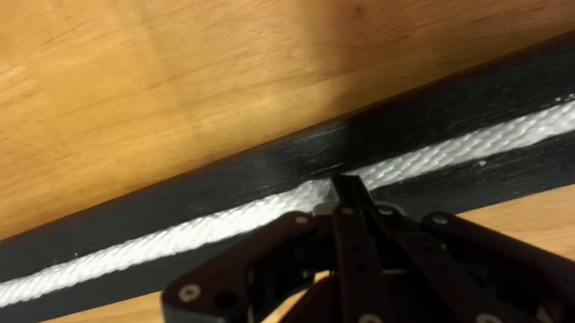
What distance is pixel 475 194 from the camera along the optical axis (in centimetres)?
16.4

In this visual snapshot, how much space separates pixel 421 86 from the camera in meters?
0.18

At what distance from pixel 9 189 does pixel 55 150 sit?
2.65 inches

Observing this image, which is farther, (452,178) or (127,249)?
(127,249)

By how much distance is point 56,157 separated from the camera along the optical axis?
10.31 inches

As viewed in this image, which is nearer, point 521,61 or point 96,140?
point 521,61

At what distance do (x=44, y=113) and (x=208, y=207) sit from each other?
162 mm

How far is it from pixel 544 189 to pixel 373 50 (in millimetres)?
115

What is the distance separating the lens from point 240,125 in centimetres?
22.9

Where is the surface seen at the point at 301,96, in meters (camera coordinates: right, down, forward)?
(0.008, -0.044, 0.214)

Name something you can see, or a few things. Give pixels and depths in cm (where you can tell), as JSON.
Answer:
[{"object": "white rope", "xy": [170, 241]}, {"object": "black rail", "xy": [148, 208], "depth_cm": 19.7}]

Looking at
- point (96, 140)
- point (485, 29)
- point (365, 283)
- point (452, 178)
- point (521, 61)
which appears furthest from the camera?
point (96, 140)

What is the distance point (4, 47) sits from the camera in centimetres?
23.3

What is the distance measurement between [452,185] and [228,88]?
0.15 meters

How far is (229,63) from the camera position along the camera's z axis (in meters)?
0.21

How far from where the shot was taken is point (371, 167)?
0.17 metres

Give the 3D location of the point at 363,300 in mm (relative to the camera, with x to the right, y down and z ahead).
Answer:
(17, 31, 74)

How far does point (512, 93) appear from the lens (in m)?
0.15
